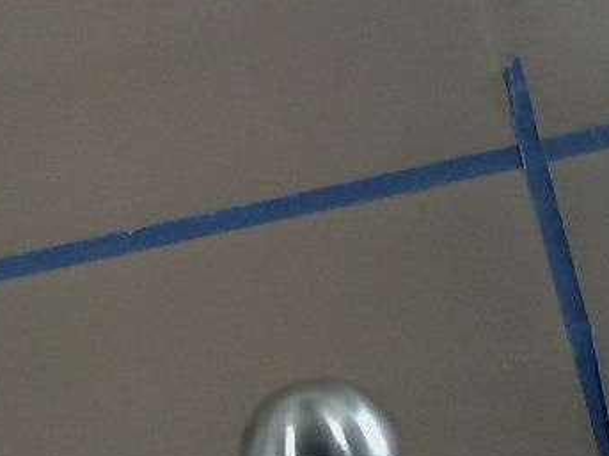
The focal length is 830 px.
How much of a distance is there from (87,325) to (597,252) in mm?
207

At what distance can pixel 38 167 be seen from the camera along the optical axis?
1.111ft

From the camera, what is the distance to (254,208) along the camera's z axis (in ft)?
1.108

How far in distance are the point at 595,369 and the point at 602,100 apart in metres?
0.110

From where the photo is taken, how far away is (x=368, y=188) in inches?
13.40

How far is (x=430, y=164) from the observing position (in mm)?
343

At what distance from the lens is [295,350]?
0.327 metres

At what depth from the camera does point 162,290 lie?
0.331m

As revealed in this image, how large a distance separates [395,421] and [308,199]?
9.6 cm

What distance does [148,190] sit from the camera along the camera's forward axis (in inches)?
13.30

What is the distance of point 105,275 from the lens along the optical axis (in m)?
0.331

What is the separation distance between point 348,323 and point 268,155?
76 mm

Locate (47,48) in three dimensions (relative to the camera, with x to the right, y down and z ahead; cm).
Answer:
(-10.8, -7.5, 34.8)

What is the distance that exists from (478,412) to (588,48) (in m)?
0.156

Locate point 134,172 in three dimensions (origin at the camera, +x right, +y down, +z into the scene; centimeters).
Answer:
(-7.0, -2.3, 33.9)

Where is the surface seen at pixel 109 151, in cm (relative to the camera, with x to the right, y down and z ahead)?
(-8.0, -3.1, 34.0)

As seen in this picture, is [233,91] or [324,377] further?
[233,91]

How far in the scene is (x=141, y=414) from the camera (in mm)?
322

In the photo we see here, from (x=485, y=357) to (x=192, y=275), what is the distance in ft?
0.398
